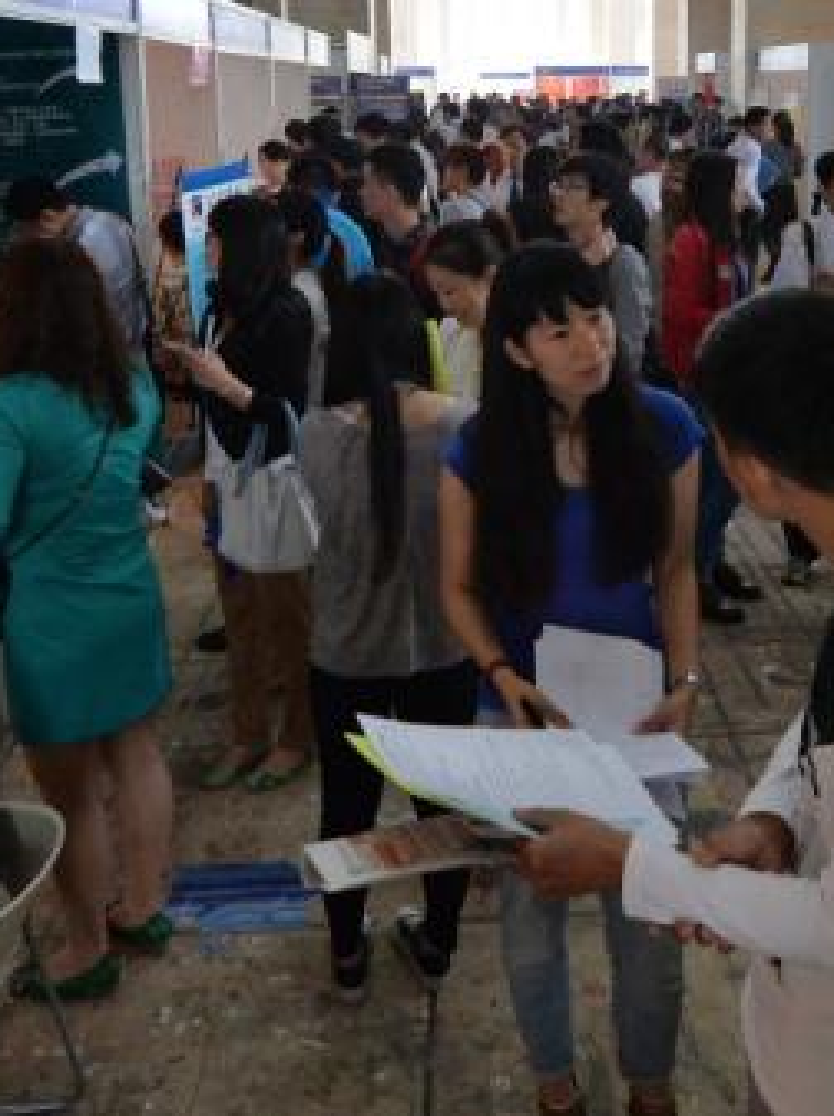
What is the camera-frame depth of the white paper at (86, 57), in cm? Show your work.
Edge pixels: (88, 23), (88, 84)
Real size across the view ~ 19.3 cm
Apparent size = 84 - 23 = 61 px
Focal length ~ 1650 px
Depth = focal length * real size / apparent size = 1650 * 19.3 / 61 = 522.0 cm
